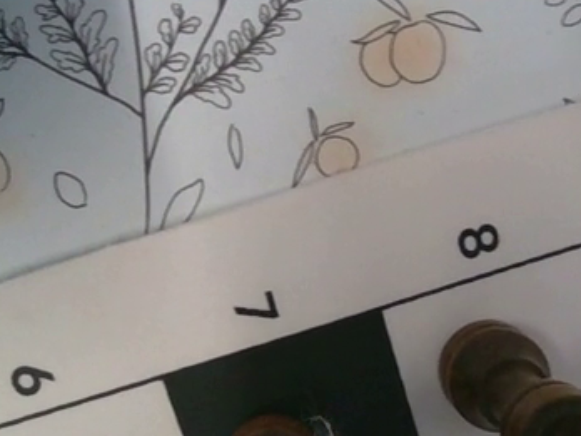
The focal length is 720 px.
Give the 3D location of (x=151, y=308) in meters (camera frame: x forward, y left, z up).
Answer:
(0.112, 0.022, -0.014)

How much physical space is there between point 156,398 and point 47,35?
59 millimetres

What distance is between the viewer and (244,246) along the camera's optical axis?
11.2cm

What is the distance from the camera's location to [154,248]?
0.365 feet

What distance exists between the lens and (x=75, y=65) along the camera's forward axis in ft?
0.354

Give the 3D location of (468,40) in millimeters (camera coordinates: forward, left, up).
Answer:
(112, -28, 27)

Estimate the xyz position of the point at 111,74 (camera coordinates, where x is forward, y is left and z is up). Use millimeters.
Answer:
(109, 27, 22)

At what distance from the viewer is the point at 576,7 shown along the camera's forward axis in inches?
4.45

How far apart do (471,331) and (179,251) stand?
0.158 ft

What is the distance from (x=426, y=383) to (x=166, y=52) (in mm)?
67

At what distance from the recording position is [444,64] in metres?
0.112

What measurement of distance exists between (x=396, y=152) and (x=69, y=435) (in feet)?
0.227

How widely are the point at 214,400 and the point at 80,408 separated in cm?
2.1

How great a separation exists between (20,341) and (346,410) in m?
0.053

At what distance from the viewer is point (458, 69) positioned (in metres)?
0.113

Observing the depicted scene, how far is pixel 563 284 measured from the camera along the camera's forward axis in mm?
117

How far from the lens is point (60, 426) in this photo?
0.113 m

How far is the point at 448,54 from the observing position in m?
0.112
